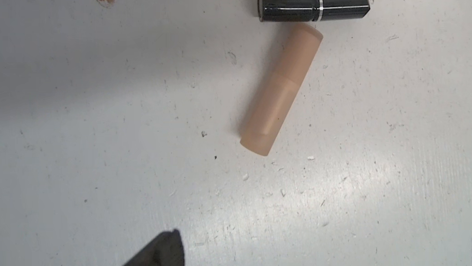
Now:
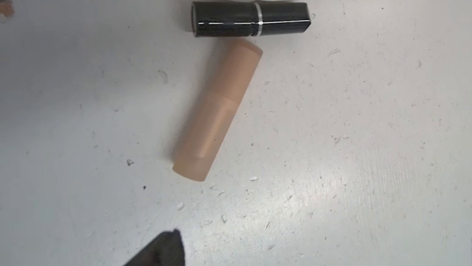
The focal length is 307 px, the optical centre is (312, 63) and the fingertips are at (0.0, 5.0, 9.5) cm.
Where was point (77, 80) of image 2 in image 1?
[162, 59]
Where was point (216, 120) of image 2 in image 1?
[279, 101]
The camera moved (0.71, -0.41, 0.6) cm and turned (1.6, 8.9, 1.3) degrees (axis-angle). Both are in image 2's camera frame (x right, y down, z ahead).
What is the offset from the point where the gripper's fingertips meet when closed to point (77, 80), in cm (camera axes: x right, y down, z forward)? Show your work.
In image 1: (162, 59)
Lens distortion: small
Without the rotation = (162, 59) rotated by (-1.6, -8.9, -1.3) degrees = (98, 72)
Disparity in x = 98 − 77 = 21 px
Pixels from centre = 98 − 312 = -214 px
Depth = (focal length × move right − pixels from centre × move ahead) ÷ disparity = (307 × 0.71 − (-214) × 0.6) ÷ 21 = (217.97 − (-128.4)) ÷ 21 = 346.37 ÷ 21 = 16.5 cm
Right of the camera ≈ -12.8 cm
Down from the camera ≈ 0.9 cm
Offset = (right, down, depth) − fingertips = (-12.8, 0.9, 16.5) − (0.0, 5.0, 9.5) = (-12.8, -4.1, 7.0) cm
Between the fingers? no
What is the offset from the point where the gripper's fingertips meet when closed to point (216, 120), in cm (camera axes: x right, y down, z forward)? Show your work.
In image 1: (279, 101)
Lens distortion: small
Without the rotation = (279, 101) rotated by (-1.6, -8.9, -1.3) degrees = (230, 112)
Disparity in x = 230 − 216 = 14 px
Pixels from centre = 230 − 312 = -82 px
Depth = (focal length × move right − pixels from centre × move ahead) ÷ disparity = (307 × 0.71 − (-82) × 0.6) ÷ 14 = (217.97 − (-49.2)) ÷ 14 = 267.17 ÷ 14 = 19.1 cm
Right of the camera = (x − centre x) × depth ÷ focal length = (216 − 312) × 19.1 ÷ 307 = -6.0 cm
Down from the camera = (y − centre y) × depth ÷ focal length = (120 − 63) × 19.1 ÷ 307 = 3.5 cm
Offset = (right, down, depth) − fingertips = (-6.0, 3.5, 19.1) − (0.0, 5.0, 9.5) = (-6.0, -1.5, 9.6) cm
Between the fingers? no
